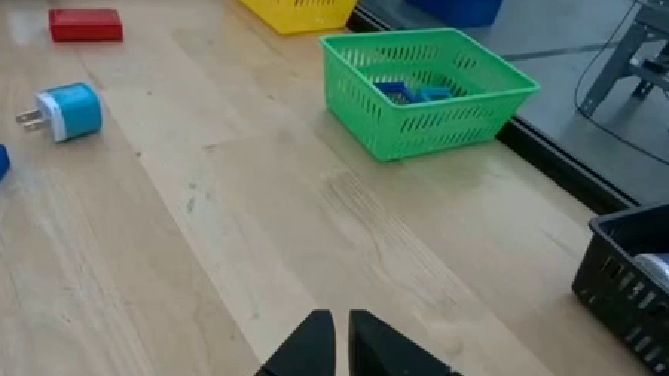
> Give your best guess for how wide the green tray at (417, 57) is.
around 6.6 inches
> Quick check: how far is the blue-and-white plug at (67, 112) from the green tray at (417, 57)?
around 11.9 inches
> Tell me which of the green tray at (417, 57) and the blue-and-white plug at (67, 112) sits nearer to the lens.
the blue-and-white plug
